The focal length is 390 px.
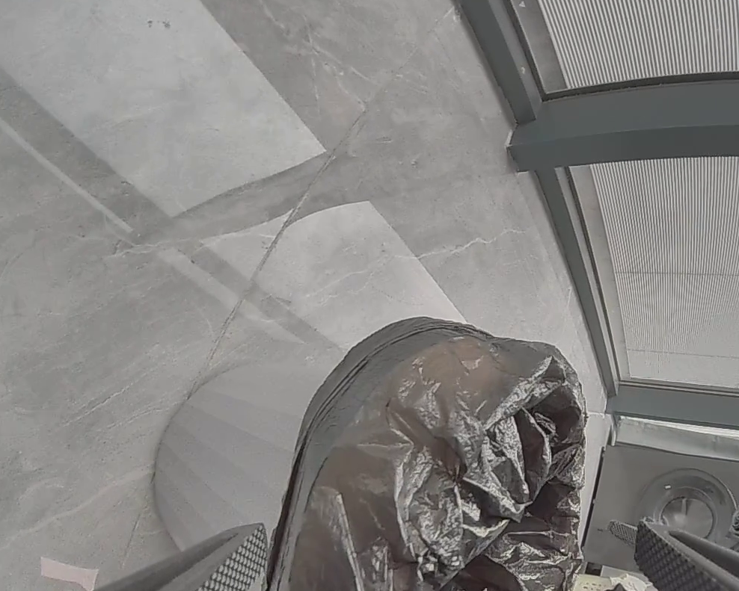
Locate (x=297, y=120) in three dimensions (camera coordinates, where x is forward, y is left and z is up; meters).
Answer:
(0.357, 0.071, 0.164)

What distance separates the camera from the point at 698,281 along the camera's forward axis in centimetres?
86.8

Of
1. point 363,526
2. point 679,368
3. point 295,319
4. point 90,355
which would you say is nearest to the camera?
point 363,526

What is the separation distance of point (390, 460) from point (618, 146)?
2.321 ft

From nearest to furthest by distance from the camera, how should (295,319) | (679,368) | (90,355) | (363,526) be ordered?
(363,526) < (90,355) < (295,319) < (679,368)

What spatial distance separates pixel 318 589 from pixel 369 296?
35.7 cm

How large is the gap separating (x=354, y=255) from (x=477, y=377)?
31.2 centimetres

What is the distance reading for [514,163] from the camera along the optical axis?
2.361ft

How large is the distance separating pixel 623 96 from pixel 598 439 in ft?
4.838

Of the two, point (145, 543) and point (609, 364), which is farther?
point (609, 364)

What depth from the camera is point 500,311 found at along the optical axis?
678 mm

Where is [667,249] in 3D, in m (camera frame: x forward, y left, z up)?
(0.846, -0.787, 0.146)

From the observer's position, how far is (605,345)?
1.270 m

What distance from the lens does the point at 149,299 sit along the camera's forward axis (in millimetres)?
268

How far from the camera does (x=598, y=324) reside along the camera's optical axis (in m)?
1.189

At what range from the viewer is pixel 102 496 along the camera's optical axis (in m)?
0.231

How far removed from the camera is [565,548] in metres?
0.221

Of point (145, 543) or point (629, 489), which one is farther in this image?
point (629, 489)

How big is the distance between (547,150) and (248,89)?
1.836 ft

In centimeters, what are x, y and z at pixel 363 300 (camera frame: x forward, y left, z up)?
(42.8, 0.7, -0.6)

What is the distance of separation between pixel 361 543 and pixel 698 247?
1.113 m

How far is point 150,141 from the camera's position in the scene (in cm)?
26.4

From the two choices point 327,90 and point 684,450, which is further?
point 684,450
